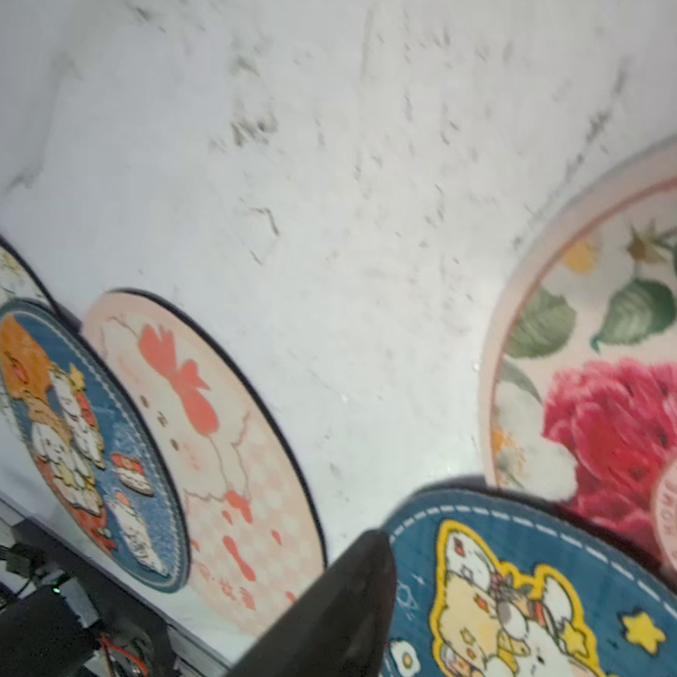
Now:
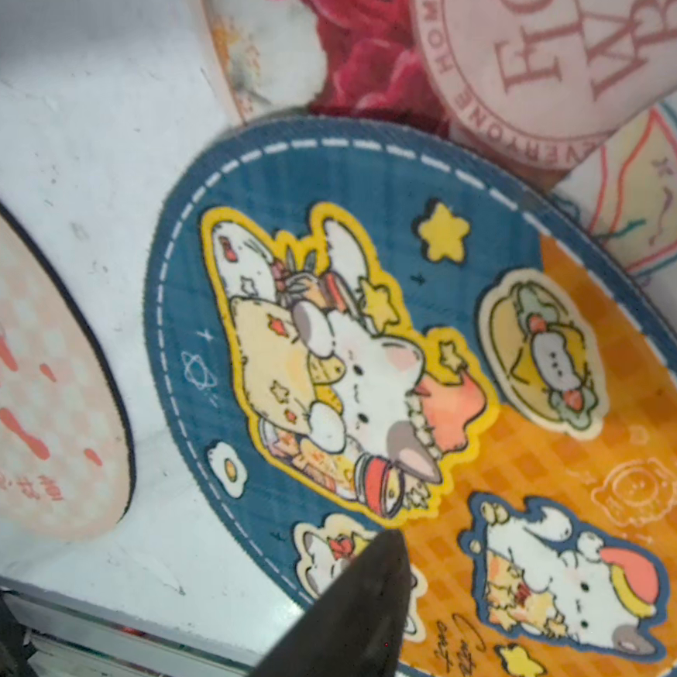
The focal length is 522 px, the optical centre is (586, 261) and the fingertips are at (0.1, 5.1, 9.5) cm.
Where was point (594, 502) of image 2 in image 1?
out of view
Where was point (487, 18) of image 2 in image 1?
out of view
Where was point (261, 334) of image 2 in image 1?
[466, 600]
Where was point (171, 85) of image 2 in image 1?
[444, 433]
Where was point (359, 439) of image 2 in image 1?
out of view
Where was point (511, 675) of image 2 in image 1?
out of view
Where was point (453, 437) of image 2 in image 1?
out of view
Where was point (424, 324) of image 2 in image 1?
[608, 669]
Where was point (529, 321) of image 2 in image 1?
out of view
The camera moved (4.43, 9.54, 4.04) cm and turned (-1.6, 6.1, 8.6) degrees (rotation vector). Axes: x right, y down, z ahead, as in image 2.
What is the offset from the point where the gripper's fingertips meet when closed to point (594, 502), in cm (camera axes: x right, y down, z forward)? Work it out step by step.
Same point in image 1: out of view, so can't triangulate
Depth ~ 12.8 cm
Right of the camera ~ 0.2 cm
Down from the camera ~ 5.5 cm
Offset = (right, down, depth) - fingertips = (0.2, 5.5, 12.8) - (0.1, 5.1, 9.5) = (0.1, 0.4, 3.3) cm
If I closed now, would that point be between the fingertips? no
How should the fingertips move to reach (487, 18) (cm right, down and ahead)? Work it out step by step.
Same point in image 1: out of view, so can't triangulate
Depth ~ 9.6 cm
Right of the camera ~ -1.8 cm
Down from the camera ~ -4.2 cm
Offset = (right, down, depth) - fingertips = (-1.8, -4.2, 9.6) - (0.1, 5.1, 9.5) = (-1.9, -9.3, 0.1) cm
If I closed now, would that point be between the fingertips? no
